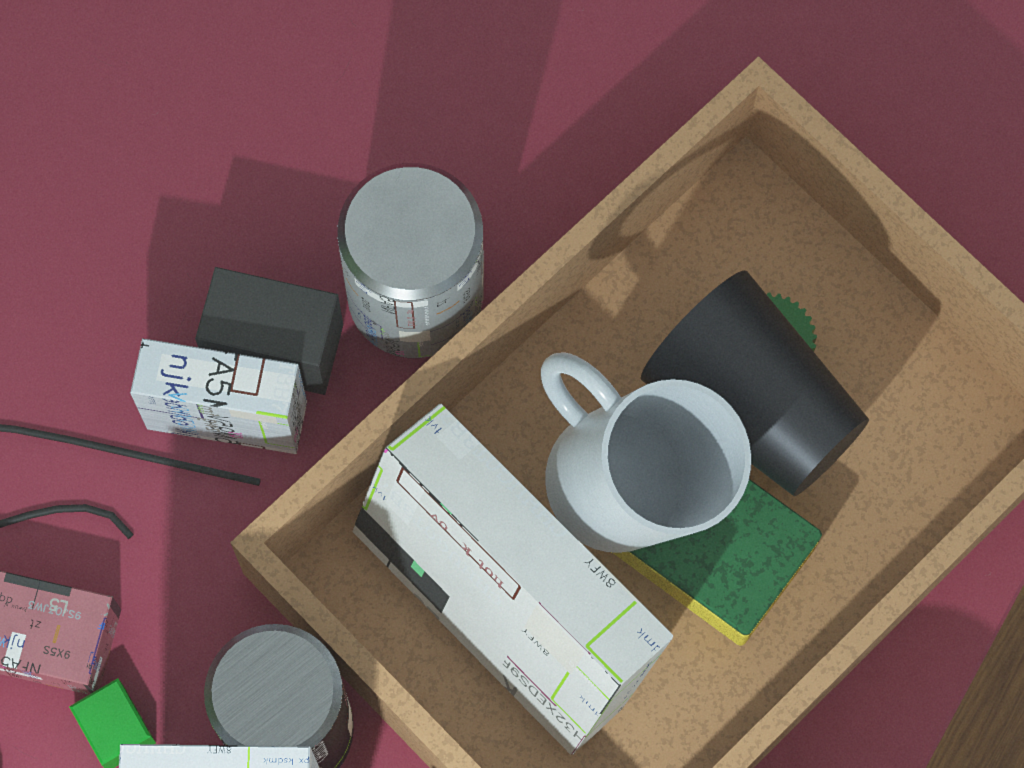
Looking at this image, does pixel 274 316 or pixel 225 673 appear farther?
pixel 274 316

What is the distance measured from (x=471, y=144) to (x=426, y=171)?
126 millimetres

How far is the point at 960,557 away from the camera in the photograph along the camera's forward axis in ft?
4.478

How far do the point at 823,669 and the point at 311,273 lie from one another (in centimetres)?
35.9

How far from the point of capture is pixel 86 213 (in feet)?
4.808

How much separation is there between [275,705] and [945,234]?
42.7 centimetres

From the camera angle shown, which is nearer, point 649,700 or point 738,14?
point 649,700

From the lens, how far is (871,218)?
1.422m

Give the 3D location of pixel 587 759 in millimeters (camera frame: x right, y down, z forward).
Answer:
(39, 195, 1381)

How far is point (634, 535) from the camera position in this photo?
129.4 cm

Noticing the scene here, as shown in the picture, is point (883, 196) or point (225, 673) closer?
point (225, 673)

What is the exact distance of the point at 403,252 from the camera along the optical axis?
52.93 inches

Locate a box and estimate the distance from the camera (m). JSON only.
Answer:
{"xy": [508, 579], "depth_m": 1.304}

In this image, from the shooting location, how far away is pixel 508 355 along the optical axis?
1439 millimetres

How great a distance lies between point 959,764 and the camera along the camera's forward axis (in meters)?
2.051

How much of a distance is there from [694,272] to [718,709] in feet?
0.789

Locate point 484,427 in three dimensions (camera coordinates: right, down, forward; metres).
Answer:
(-0.015, 0.023, 1.430)

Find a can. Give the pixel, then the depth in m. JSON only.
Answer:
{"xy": [279, 694], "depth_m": 1.269}

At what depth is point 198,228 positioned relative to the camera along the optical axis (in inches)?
57.62
